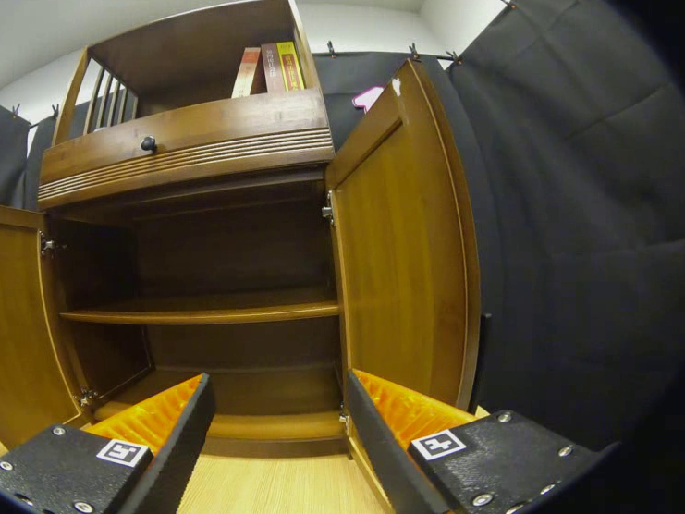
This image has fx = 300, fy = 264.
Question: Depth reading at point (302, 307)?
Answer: 45.4 cm

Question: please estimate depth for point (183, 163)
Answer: 37.5 cm

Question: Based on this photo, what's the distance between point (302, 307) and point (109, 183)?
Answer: 39.4 cm

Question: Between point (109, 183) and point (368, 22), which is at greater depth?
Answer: Point (368, 22)

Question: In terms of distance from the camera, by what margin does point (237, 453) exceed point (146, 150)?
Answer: 12.1 cm

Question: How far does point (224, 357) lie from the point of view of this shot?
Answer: 78.3 cm

